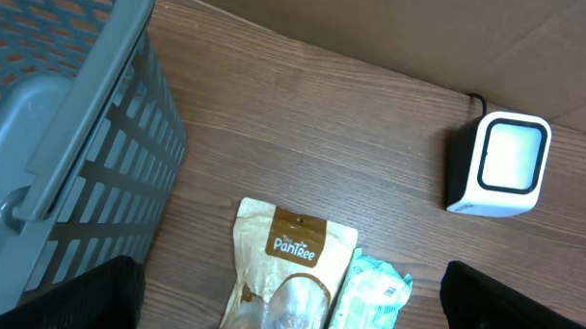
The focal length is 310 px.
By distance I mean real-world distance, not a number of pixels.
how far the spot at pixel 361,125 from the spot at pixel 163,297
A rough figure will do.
342 millimeters.

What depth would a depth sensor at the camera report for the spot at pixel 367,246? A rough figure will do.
408 millimeters.

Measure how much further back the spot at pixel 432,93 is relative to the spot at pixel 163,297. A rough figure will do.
84 millimeters.

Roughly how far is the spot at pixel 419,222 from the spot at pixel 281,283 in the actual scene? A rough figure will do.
201 millimeters.

